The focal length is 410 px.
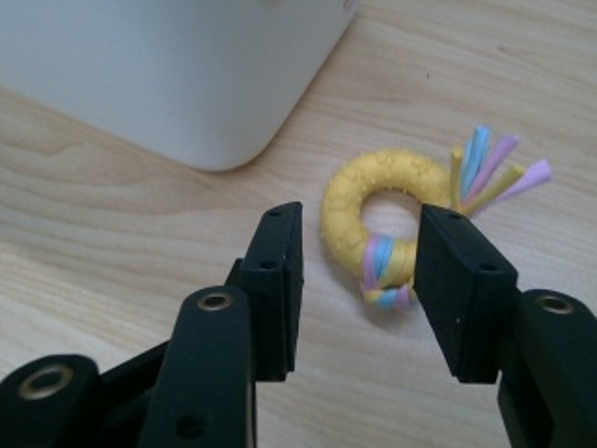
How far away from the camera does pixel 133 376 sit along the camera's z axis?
68mm

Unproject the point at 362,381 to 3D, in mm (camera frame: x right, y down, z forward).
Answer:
(28, 67, 171)

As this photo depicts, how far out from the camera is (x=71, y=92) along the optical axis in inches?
7.59

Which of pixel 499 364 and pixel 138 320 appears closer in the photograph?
pixel 499 364

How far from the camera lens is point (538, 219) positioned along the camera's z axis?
0.640 feet

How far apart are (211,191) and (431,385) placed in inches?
5.55

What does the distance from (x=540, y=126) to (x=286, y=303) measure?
8.16 inches

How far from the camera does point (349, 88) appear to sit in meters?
0.238

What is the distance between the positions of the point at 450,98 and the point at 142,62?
167 mm

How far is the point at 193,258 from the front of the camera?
200mm

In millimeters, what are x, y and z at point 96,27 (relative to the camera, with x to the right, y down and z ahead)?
(-66, -64, 136)

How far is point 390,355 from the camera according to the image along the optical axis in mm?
174

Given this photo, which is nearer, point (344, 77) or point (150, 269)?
point (150, 269)

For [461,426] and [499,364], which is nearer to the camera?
[499,364]

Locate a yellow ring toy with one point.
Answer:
(379, 200)

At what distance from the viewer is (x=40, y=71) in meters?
0.190

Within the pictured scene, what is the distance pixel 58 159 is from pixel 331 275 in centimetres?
16.3

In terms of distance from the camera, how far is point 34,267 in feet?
0.670
